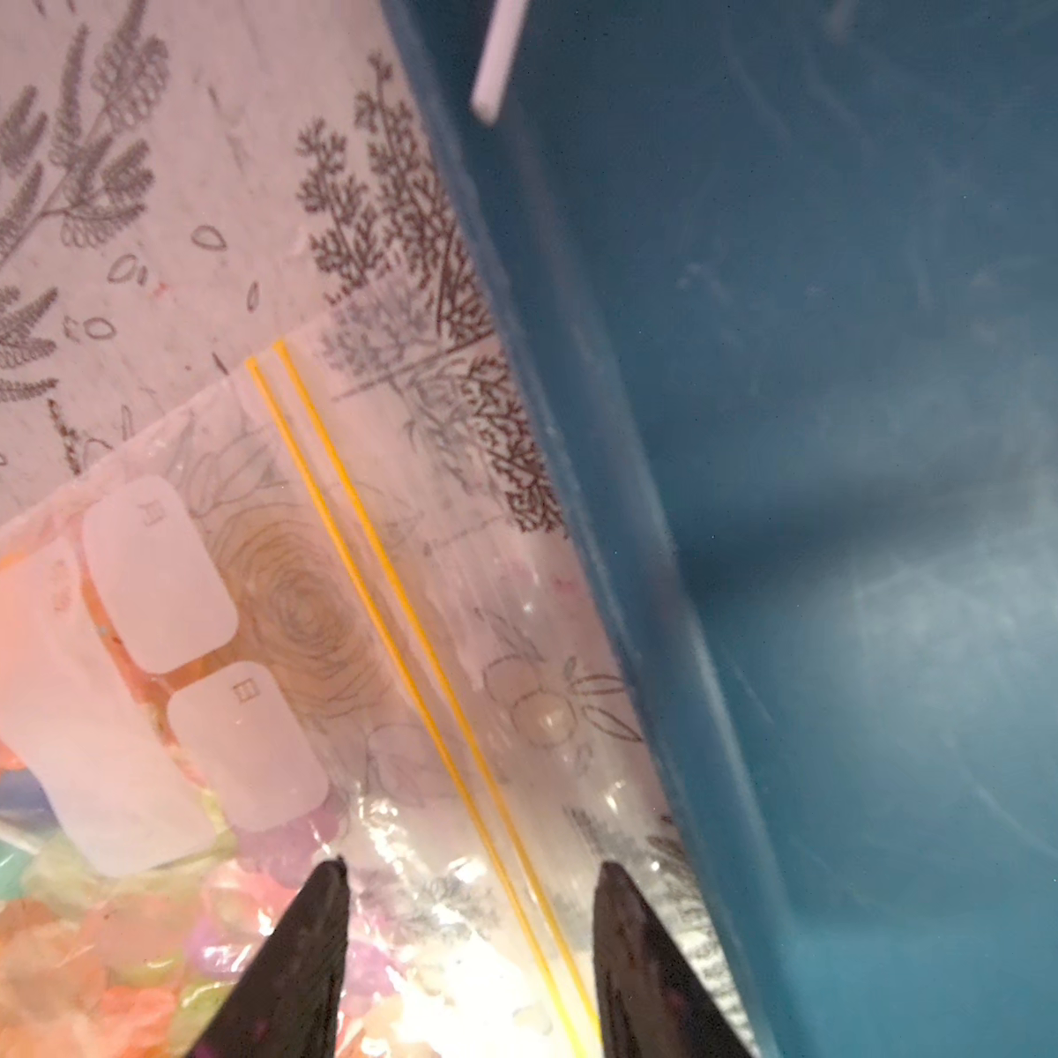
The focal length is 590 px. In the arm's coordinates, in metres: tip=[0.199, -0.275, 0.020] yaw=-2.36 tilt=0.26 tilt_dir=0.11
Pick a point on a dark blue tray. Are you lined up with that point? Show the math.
Dark blue tray: at (914, 270)
Spot straight below the gripper: (484, 840)
Offset right in the image ≈ 0.048 m
Offset up in the image ≈ 0.084 m
Image right, in the arm's axes = (cos(yaw), sin(yaw)) = (cos(-2.36), sin(-2.36)) = (-0.710, -0.704)
Image up, in the arm's axes = (-sin(yaw), cos(yaw)) = (0.704, -0.710)
Move = offset right · image right + offset up · image up = 0.048 · (-0.710, -0.704) + 0.084 · (0.704, -0.710) = (0.025, -0.093) m
New position = tip + move = (0.199, -0.275) + (0.025, -0.093) = (0.224, -0.368) m
Distance to move = √(0.025² + (-0.093)²) = 0.096 m
Lined up (within 0.02 m)? 0.096 ≥ 0.02, so no
